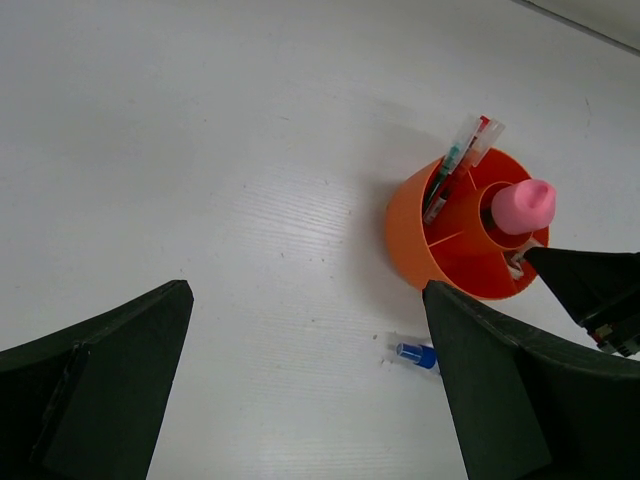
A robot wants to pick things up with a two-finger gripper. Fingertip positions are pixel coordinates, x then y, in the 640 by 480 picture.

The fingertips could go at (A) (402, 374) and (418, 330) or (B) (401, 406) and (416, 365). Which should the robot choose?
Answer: A

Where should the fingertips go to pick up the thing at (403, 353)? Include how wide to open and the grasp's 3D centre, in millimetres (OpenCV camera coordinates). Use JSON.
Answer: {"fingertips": [[404, 371], [416, 332]], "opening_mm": 43, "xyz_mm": [94, 114, 418]}

